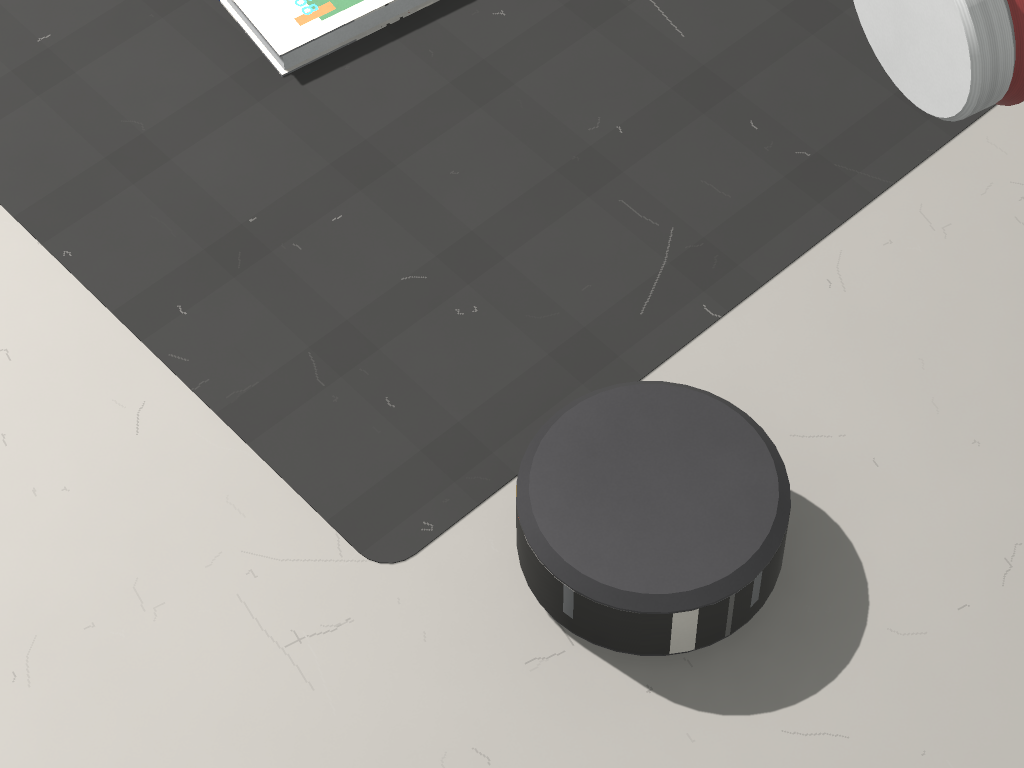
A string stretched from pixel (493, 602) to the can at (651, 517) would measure 6.1 cm.
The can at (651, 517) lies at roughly 74.1 cm from the camera.
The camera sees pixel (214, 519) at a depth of 78.3 cm.
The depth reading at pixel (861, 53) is 89.7 cm.
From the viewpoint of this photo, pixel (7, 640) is 75.8 cm away.
